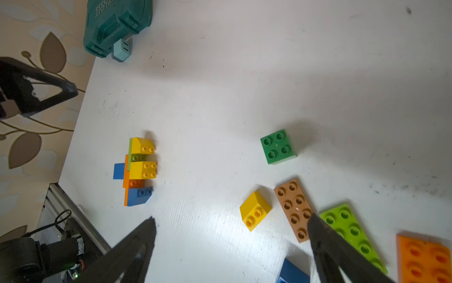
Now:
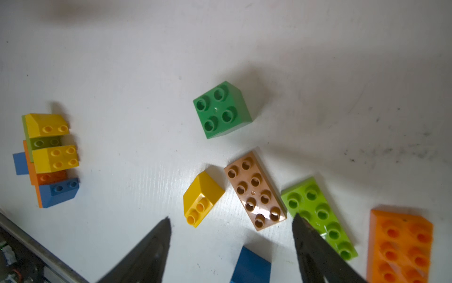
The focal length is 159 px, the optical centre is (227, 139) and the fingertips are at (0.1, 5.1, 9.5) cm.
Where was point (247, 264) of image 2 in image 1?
[288, 276]
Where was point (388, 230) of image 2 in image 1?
[411, 249]
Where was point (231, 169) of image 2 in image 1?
[280, 189]
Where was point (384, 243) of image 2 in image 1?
[409, 262]
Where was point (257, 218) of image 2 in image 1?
[299, 231]
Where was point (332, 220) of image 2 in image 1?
[363, 238]
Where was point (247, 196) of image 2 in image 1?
[292, 212]
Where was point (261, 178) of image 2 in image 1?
[303, 198]
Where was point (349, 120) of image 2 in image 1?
[372, 161]
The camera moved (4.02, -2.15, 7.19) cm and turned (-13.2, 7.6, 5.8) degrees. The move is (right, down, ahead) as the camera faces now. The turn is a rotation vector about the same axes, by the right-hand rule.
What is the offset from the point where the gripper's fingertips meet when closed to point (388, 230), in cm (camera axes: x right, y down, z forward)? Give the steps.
In image 1: (411, 249)
Lens distortion: small
Without the rotation = (411, 249) rotated by (13.2, -7.6, -5.8) degrees = (360, 179)
Shift in y = 179 − 230 = -51 px
Pixels from centre = 179 − 139 = 40 px
Depth = (focal length × move down − pixels from centre × move ahead) / shift = (159 × (-2.15) − 40 × 7.19) / (-51) = (-341.85 − 287.6) / (-51) = -629.45 / (-51) = 12.3 cm
Right of the camera ≈ 12.5 cm
Down from the camera ≈ 6.6 cm
Offset = (right, down, depth) − fingertips = (12.5, 6.6, 12.3) − (0.1, 5.1, 9.5) = (12.4, 1.5, 2.8) cm
Would the fingertips close on that exact spot? no
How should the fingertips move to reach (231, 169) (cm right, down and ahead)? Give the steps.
In image 1: (280, 189)
Lens distortion: small
Without the rotation = (280, 189) rotated by (13.2, -7.6, -5.8) degrees = (258, 146)
Shift in x = 258 − 231 = 27 px
Pixels from centre = 258 − 227 = 31 px
Depth = (focal length × move right − pixels from centre × move ahead) / shift = (159 × 4.02 − 31 × 7.19) / 27 = (639.18 − 222.89) / 27 = 416.29 / 27 = 15.4 cm
Right of the camera ≈ 0.3 cm
Down from the camera ≈ 2.7 cm
Offset = (right, down, depth) − fingertips = (0.3, 2.7, 15.4) − (0.1, 5.1, 9.5) = (0.2, -2.4, 5.9) cm
Would the fingertips close on that exact spot? no
